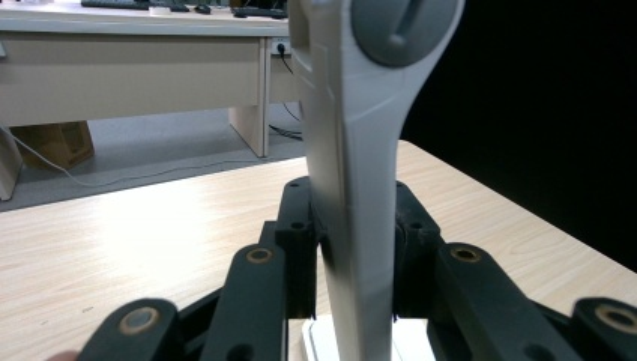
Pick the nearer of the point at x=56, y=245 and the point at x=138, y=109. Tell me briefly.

The point at x=56, y=245, by the look of it.

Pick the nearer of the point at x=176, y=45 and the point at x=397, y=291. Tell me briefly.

The point at x=397, y=291, by the look of it.

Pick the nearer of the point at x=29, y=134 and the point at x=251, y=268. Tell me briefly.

The point at x=251, y=268, by the look of it.

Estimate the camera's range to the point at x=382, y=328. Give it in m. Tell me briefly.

Close to 0.08 m.

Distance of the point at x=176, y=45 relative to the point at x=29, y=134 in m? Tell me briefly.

Looks like 0.83 m.

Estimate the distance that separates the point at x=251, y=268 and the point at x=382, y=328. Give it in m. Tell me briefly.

Around 0.04 m.

